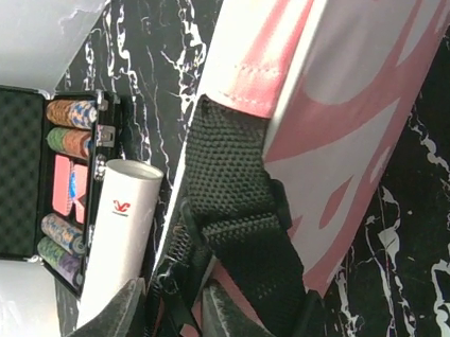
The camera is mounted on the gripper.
To hide the white cylinder @ (132,182), which half of the photo should you cover, the right or left?
Left
If the photo were mistakenly rotated 180 degrees and then flipped top-to-bottom, which side of centre would the white cylinder @ (132,182) be on, left or right?
Right
